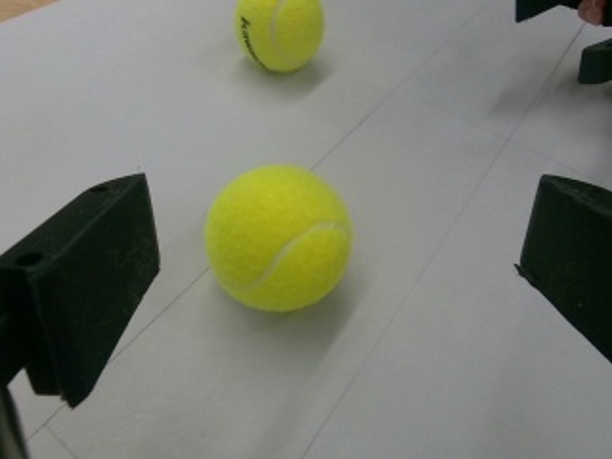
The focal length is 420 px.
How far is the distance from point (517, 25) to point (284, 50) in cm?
25.6

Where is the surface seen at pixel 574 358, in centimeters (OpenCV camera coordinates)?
(13.2, 6.4, 20.0)

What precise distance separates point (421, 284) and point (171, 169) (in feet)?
0.542

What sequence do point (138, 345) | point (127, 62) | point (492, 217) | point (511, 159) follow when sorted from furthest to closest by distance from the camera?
1. point (127, 62)
2. point (511, 159)
3. point (492, 217)
4. point (138, 345)

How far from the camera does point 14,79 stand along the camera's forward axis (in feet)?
1.000

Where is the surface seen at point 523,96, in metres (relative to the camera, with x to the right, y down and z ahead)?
(0.176, -0.108, 0.332)

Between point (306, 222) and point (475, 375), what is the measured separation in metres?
0.110

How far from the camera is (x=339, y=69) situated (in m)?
0.340

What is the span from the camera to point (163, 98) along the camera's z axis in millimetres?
302

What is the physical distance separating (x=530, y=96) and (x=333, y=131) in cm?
17.2

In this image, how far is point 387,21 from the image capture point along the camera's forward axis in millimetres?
393

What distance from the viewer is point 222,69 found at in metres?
0.329

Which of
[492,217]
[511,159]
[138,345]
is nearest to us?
[138,345]

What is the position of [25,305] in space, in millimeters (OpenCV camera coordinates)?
(-42, 11, 62)

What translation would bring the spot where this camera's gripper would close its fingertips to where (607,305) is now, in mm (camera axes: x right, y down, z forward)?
(47, 18, -35)

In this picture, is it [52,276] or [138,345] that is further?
[138,345]

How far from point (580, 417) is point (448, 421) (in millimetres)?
62

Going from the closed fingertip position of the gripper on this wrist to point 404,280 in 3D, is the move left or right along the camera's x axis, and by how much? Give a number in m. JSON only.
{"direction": "right", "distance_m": 0.046}

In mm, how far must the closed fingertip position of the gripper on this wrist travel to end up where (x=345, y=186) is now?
156

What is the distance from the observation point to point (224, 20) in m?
0.376

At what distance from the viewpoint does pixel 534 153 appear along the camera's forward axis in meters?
0.290

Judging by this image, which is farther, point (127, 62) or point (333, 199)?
point (127, 62)

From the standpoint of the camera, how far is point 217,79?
32.0 cm

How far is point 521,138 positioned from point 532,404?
193 millimetres

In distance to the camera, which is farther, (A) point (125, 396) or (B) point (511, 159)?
(B) point (511, 159)

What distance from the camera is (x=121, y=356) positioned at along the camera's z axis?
18.8 cm

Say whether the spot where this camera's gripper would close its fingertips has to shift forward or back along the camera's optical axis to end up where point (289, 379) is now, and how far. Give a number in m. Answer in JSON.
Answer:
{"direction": "forward", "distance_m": 0.079}
